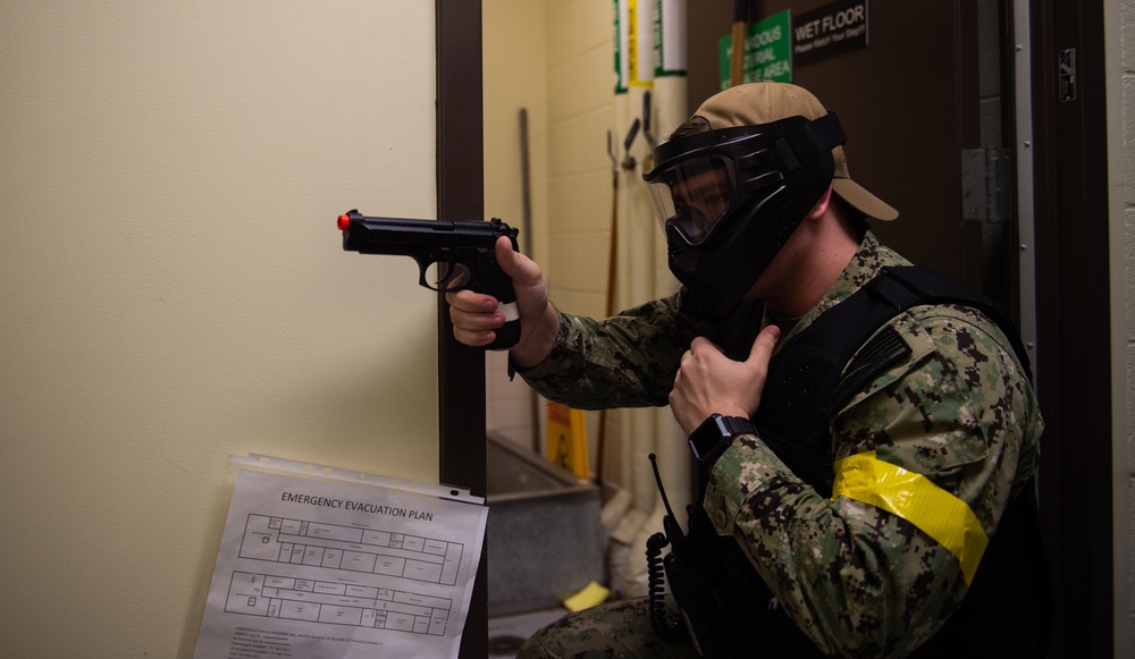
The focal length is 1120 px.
Tell which is farther away: the yellow armband tape or the tan baseball cap.
A: the tan baseball cap B: the yellow armband tape
A: the tan baseball cap
Can you tell whether the yellow armband tape is broader than 0.11 meters?
A: Yes B: No
B: No
Confirm or deny: the black protective face mask is wider than 0.3 meters.
A: Yes B: No
B: No
The yellow armband tape — how long is it?
A: 0.09 meters B: 0.17 meters
B: 0.17 meters
What does the black protective face mask measure lengthwise?
A: 0.56 meters B: 0.27 meters
B: 0.27 meters
how long is the black airsoft pistol at (443, 256) actually, not in the image
A: 0.38 meters B: 0.21 meters
B: 0.21 meters
